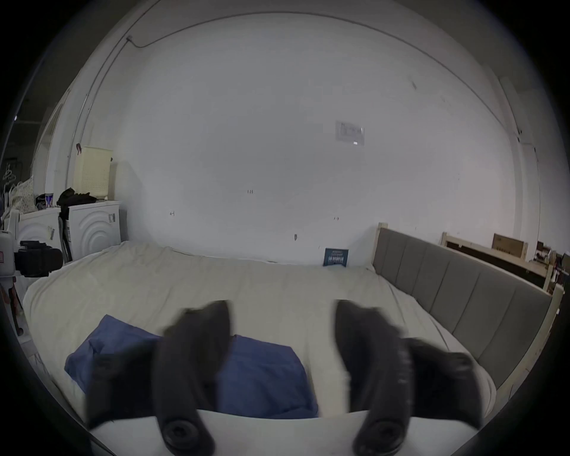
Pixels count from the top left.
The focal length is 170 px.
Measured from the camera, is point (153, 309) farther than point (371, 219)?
no

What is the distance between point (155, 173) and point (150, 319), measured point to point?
About 1.230 meters.

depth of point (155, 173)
1.103 meters.

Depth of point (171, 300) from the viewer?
It's about 0.525 meters away.

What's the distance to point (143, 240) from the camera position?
1.189 meters from the camera.

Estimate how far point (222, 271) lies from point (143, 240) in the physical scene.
Approximately 1.002 meters.

